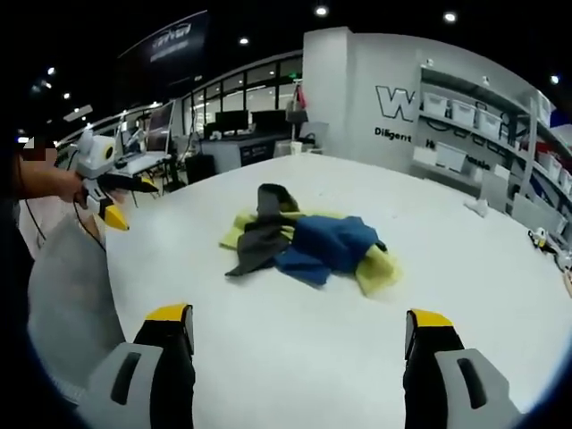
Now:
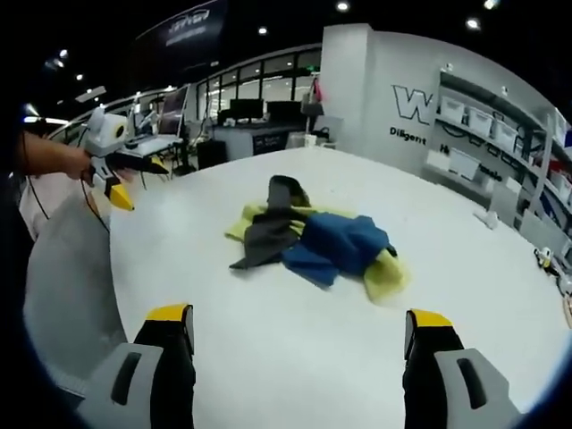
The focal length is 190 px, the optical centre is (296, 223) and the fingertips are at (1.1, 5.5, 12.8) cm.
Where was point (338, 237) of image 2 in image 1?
[328, 237]
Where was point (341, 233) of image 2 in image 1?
[331, 234]
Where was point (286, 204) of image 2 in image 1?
[275, 210]
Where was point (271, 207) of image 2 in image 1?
[261, 215]
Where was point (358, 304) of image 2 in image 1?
[352, 300]
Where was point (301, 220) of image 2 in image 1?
[291, 225]
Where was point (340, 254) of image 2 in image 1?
[331, 253]
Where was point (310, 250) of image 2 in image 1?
[301, 252]
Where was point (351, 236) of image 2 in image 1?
[341, 236]
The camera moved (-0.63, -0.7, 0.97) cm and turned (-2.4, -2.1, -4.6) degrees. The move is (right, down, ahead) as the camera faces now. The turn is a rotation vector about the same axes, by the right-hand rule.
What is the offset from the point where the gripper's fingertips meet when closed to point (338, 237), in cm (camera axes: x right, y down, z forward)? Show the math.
Match in image 1: (328, 237)
Lens distortion: small
With the camera's turn undone = (328, 237) rotated by (2.4, 2.1, 4.6) degrees = (334, 232)
Parallax in y = 232 - 237 = -5 px, too small to triangulate
Estimated depth ≈ 28.8 cm
Right of the camera = (x - centre x) × depth / focal length = (338 - 296) × 28.8 / 190 = 6.4 cm
Down from the camera = (y - centre y) × depth / focal length = (237 - 223) × 28.8 / 190 = 2.1 cm
Offset = (right, down, depth) - fingertips = (6.4, 2.1, 28.8) - (1.1, 5.5, 12.8) = (5.3, -3.4, 16.0) cm
Between the fingers? no
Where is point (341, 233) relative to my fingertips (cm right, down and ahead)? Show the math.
Match in image 1: (331, 234)
Lens distortion: small
With the camera's turn undone = (331, 234) rotated by (2.4, 2.1, 4.6) degrees = (337, 229)
Parallax in x = 337 - 341 = -4 px, too small to triangulate
Estimated depth ≈ 28.9 cm
Right of the camera ≈ 7.1 cm
Down from the camera ≈ 1.5 cm
Offset = (right, down, depth) - fingertips = (7.1, 1.5, 28.9) - (1.1, 5.5, 12.8) = (6.0, -4.0, 16.1) cm
Between the fingers? no
